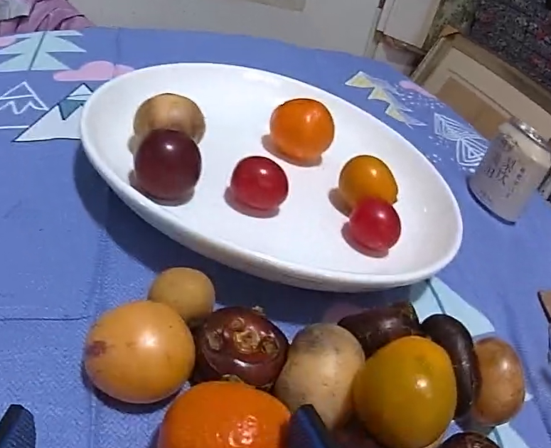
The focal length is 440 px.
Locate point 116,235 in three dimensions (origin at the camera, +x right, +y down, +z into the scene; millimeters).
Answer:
(-82, 5, 217)

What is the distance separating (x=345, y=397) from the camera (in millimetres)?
145

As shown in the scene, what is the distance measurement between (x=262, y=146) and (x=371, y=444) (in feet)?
0.780

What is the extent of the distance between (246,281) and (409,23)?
5.122 feet

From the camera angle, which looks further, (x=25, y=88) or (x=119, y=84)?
(x=25, y=88)

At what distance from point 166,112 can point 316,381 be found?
0.176 m

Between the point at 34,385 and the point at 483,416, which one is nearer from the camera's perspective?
the point at 34,385

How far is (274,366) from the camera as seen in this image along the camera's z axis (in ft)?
0.528

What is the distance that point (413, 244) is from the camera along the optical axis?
0.277 metres

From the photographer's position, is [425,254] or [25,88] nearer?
[425,254]

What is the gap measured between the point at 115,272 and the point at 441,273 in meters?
0.214

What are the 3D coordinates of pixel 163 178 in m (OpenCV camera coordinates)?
(-0.057, -0.024, 0.220)

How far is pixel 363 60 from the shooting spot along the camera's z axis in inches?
25.77

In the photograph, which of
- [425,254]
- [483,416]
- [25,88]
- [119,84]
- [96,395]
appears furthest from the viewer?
[25,88]

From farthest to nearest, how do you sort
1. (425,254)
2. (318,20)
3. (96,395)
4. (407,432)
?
1. (318,20)
2. (425,254)
3. (96,395)
4. (407,432)

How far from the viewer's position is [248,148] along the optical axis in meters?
0.317

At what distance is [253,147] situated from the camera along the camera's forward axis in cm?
32.1

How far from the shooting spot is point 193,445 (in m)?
0.111

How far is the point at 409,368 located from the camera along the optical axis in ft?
0.431

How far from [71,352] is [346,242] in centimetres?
16.7

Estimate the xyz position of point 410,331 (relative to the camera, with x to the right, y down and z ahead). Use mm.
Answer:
(60, 43, 180)

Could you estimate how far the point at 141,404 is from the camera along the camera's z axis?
0.150 m

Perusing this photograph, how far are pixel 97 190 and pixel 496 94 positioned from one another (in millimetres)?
1368
